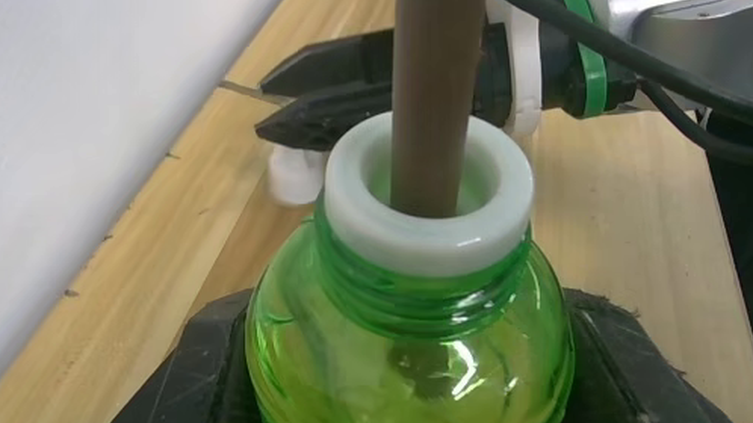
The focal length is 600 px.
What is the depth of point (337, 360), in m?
0.067
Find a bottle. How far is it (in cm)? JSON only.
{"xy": [412, 355], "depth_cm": 6.6}
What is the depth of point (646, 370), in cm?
6.8
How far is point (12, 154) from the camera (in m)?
0.246
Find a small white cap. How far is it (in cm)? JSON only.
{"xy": [297, 169], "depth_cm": 28.0}
